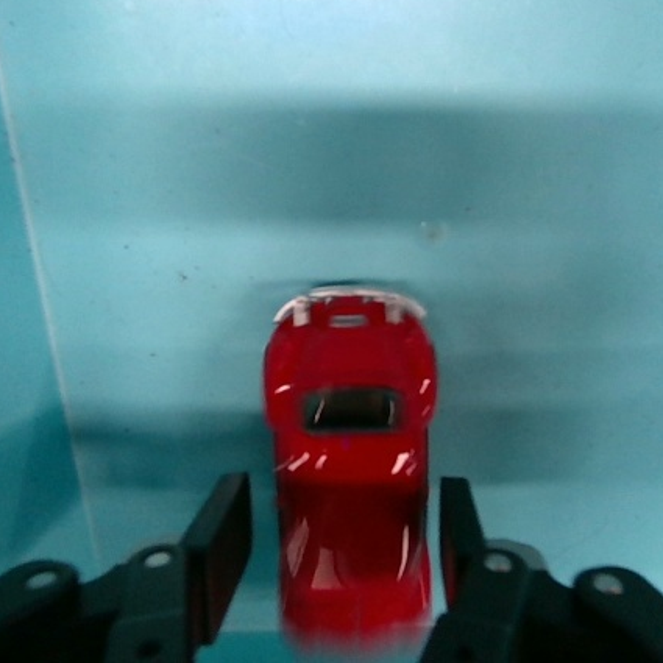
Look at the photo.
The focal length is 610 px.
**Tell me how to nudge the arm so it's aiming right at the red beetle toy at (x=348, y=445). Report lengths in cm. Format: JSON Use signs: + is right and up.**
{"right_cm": 0.1, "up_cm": 2.5}

